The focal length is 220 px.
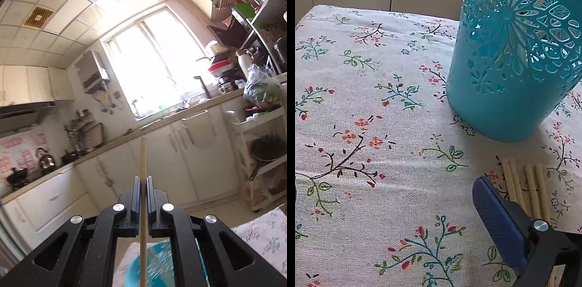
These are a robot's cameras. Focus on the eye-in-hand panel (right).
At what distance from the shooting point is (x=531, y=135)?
7.97 inches

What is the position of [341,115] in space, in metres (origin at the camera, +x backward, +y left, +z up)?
(-0.153, 0.073, 0.020)

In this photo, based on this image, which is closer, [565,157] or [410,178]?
[410,178]

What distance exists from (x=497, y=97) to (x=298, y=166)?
0.145 meters

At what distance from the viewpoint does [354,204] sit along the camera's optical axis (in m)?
0.121

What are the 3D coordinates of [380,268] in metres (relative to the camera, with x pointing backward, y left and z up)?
(-0.105, 0.028, -0.070)

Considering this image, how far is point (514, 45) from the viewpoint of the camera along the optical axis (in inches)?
4.63

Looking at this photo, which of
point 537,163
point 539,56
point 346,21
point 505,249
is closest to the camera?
point 505,249

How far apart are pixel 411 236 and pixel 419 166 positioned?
1.93 inches

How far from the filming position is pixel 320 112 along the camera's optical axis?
149 millimetres

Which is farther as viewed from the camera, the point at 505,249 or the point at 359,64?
the point at 359,64

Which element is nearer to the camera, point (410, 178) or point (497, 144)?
point (410, 178)

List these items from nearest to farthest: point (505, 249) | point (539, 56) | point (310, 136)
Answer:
point (505, 249), point (539, 56), point (310, 136)

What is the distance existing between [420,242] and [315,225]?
0.061 meters

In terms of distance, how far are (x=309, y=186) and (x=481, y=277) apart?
0.122 meters

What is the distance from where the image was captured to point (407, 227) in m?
0.124

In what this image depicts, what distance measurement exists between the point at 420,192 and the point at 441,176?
0.020 m

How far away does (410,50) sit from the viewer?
22.7 cm

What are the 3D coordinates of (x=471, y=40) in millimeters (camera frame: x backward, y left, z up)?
(-141, -26, 70)

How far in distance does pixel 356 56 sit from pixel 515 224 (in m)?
0.201

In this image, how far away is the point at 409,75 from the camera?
20.1 cm

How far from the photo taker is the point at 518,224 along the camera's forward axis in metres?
0.081

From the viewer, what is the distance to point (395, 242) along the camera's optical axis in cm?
11.7
